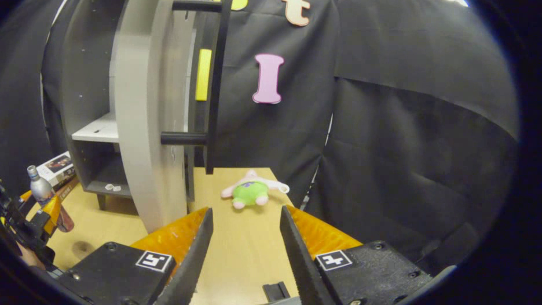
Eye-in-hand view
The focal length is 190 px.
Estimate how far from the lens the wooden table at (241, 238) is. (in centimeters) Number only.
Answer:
50.0
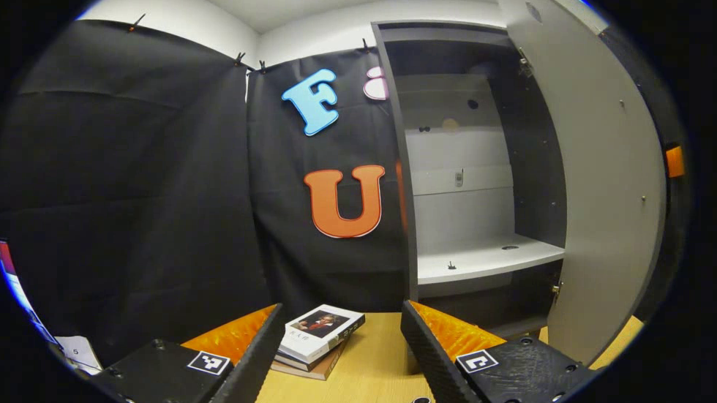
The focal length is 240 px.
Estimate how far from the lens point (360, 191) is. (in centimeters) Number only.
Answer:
86.2
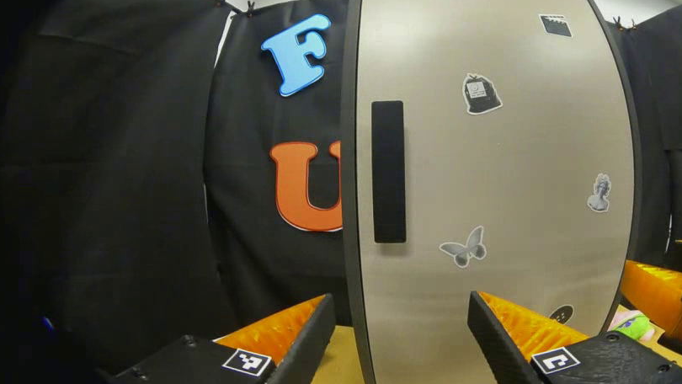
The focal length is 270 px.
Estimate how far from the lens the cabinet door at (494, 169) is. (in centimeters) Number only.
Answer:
23.2
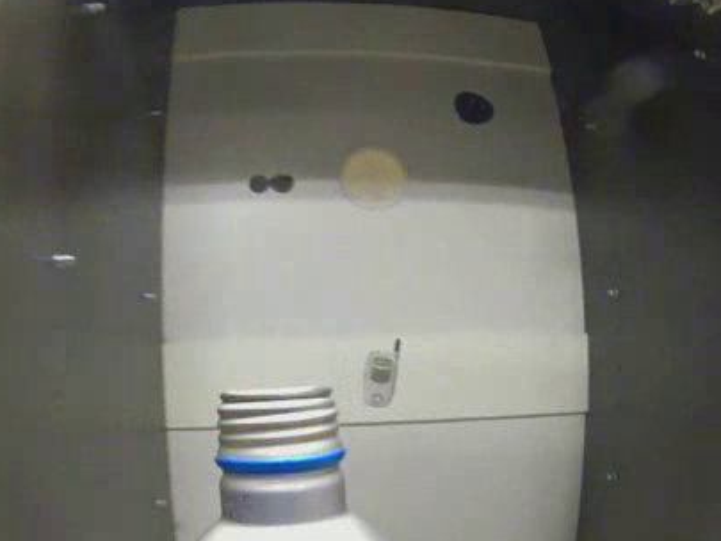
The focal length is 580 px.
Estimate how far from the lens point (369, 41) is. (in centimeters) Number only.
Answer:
48.0
